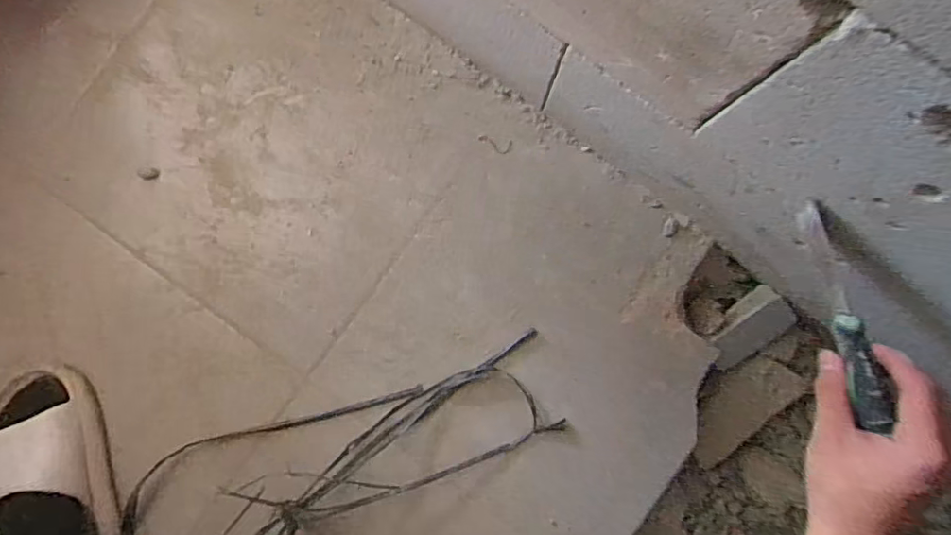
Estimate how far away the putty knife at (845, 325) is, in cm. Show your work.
Edges: (815, 200), (883, 434)
Physical span parallel to the image plane ~ 18.5 cm
Apparent span = sqrt((883 - 815)**2 + (434 - 200)**2) = 244 px
Focal length ~ 570 px
Distance from the camera = focal length * physical span / apparent span = 570 * 18.5 / 244 = 43.2 cm
